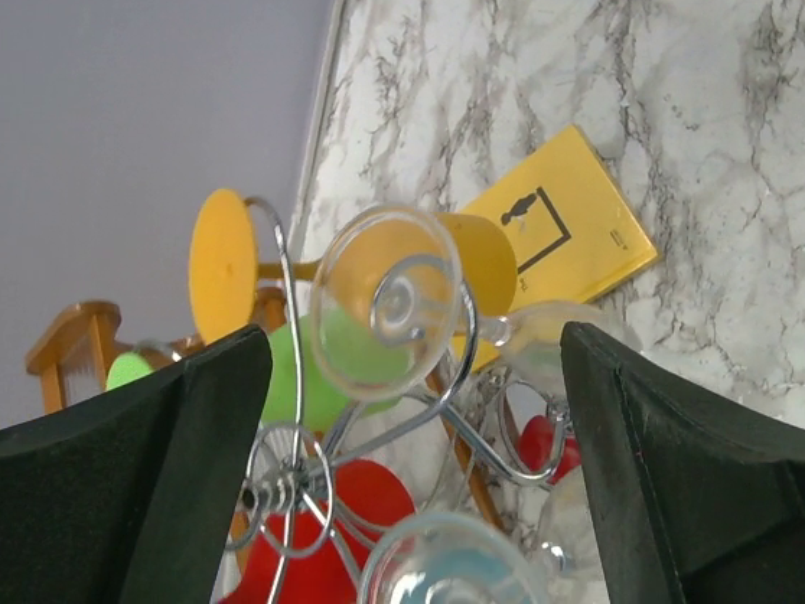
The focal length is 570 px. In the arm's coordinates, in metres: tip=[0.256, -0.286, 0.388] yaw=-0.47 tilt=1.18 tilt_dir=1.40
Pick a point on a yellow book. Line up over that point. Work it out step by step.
Yellow book: pixel (570, 225)
Spot straight below the gripper: (703, 365)
Gap right in the picture ≈ -0.097 m
Gap up in the picture ≈ 0.126 m
Picture right, in the arm's axes = (cos(yaw), sin(yaw)) = (cos(-0.47), sin(-0.47)) = (0.892, -0.453)
Picture up, in the arm's axes = (-sin(yaw), cos(yaw)) = (0.453, 0.892)
Move = gap right · picture right + gap up · picture up = -0.097 · (0.892, -0.453) + 0.126 · (0.453, 0.892) = (-0.029, 0.156) m
Goal = tip + move = (0.256, -0.286) + (-0.029, 0.156) = (0.227, -0.130) m
Distance to move = √((-0.029)² + 0.156²) = 0.159 m
Lined up already (within 0.02 m)? 0.159 ≥ 0.02, so no
